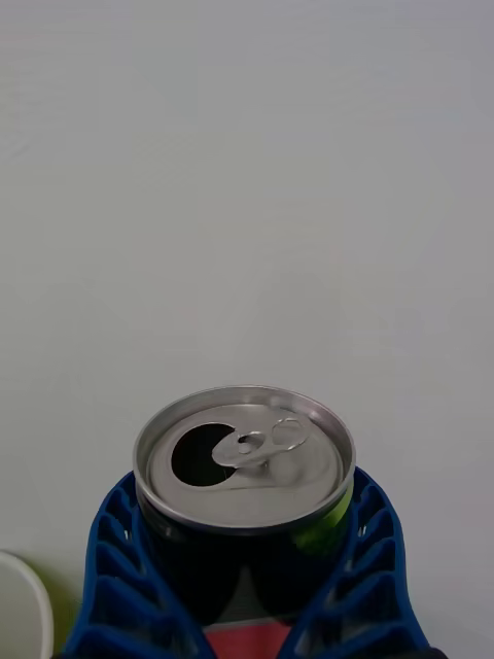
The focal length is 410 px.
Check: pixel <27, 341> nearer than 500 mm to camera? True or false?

True.

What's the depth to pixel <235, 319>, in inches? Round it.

Around 8 in.

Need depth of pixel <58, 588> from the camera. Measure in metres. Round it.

Around 0.29 m.

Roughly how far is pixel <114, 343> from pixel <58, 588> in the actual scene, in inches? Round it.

Around 8 in.

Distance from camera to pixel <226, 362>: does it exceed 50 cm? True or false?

False.

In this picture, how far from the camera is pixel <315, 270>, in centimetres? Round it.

Around 18 cm.

